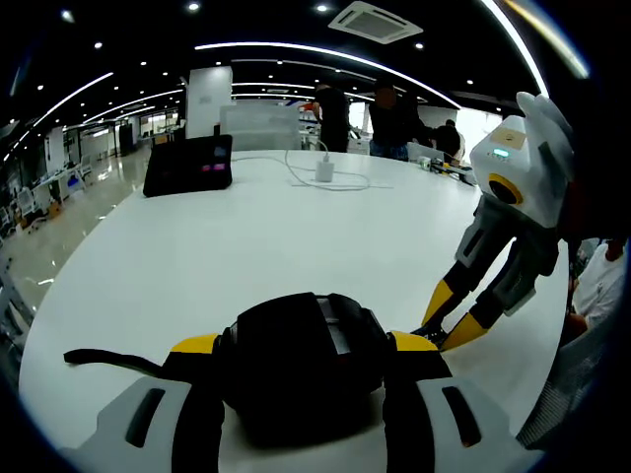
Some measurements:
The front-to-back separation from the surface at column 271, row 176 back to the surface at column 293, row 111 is 523 millimetres.
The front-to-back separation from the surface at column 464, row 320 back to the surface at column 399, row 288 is 103 millimetres.
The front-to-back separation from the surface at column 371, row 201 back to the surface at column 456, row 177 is 626 millimetres.
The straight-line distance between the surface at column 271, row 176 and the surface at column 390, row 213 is 340 millimetres.
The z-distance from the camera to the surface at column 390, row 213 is 415 millimetres.
